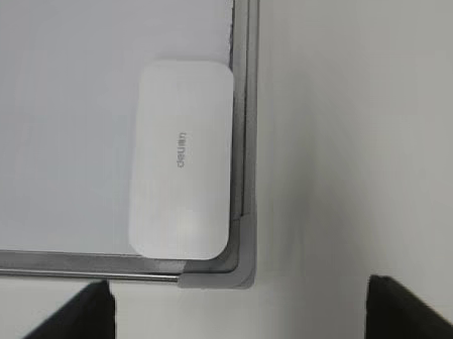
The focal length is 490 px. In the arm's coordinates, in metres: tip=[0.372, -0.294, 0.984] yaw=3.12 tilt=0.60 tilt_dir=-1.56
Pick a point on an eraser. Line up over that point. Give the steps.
Eraser: at (180, 159)
Spot straight below the gripper: (239, 301)
Gap right in the image ≈ -0.036 m
Gap up in the image ≈ 0.086 m
Image right, in the arm's axes = (cos(yaw), sin(yaw)) = (cos(3.12), sin(3.12)) = (-1.000, 0.022)
Image up, in the arm's axes = (-sin(yaw), cos(yaw)) = (-0.022, -1.000)
Move = gap right × image right + gap up × image up = -0.036 × (-1.000, 0.022) + 0.086 × (-0.022, -1.000) = (0.034, -0.087) m
New position = tip + move = (0.372, -0.294) + (0.034, -0.087) = (0.406, -0.381) m
Distance to move = √(0.034² + (-0.087)²) = 0.093 m
Already lined up (within 0.02 m)? 0.093 ≥ 0.02, so no
